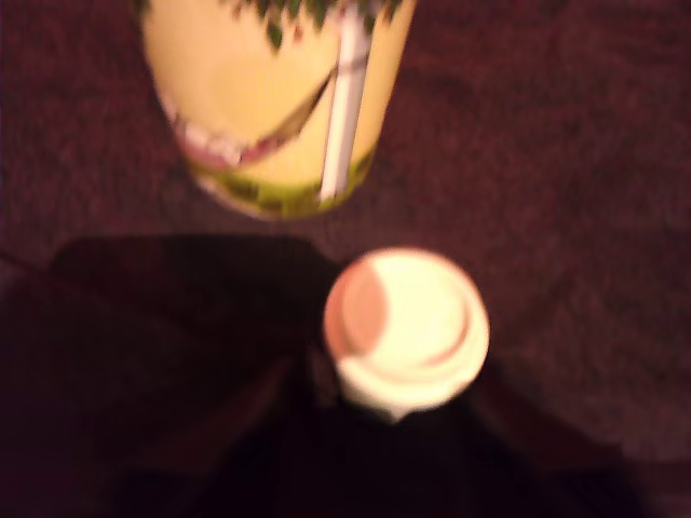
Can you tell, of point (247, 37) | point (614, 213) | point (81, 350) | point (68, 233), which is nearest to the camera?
point (247, 37)

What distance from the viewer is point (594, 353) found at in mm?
148

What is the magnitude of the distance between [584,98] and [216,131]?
0.164 metres

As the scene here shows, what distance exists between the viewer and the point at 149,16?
0.116 meters

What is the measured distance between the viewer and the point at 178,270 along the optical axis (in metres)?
0.151

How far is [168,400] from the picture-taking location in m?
0.129

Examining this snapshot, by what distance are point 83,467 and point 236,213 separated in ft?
0.281

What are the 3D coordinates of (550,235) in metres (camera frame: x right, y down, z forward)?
(0.071, -0.010, 0.172)

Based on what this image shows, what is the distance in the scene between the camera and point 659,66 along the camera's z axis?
0.775ft

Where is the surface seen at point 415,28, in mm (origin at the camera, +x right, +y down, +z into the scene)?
(32, -114, 237)

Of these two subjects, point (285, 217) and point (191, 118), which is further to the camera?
point (285, 217)

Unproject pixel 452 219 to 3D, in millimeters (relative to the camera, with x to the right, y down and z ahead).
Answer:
(37, -16, 173)

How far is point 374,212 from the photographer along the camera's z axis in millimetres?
171

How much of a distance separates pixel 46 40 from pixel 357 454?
21.1cm

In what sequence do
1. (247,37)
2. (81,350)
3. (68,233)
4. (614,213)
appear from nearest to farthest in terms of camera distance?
(247,37) < (81,350) < (68,233) < (614,213)

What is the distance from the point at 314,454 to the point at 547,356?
0.074 metres

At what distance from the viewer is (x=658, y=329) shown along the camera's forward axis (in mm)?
154

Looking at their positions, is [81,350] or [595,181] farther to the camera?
[595,181]

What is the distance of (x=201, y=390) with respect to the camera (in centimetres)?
13.1

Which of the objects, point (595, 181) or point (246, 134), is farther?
point (595, 181)

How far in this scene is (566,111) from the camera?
209mm

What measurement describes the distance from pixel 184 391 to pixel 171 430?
0.010 metres

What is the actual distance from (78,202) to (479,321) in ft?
0.441
